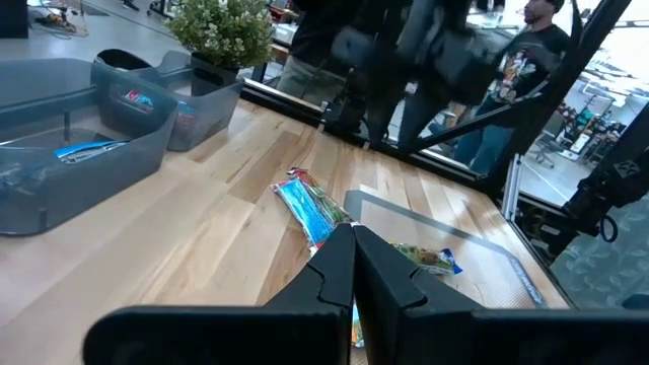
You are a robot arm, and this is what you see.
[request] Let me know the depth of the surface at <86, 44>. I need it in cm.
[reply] I'd say 323 centimetres.
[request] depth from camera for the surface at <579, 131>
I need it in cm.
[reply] 361 centimetres from the camera.
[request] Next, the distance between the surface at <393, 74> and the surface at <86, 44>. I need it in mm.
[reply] Straight line: 4022 millimetres.
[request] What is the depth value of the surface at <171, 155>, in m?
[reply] Approximately 0.43 metres.
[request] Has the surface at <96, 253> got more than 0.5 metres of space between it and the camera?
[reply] Nope.
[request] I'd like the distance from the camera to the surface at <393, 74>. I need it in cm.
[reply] About 32 centimetres.
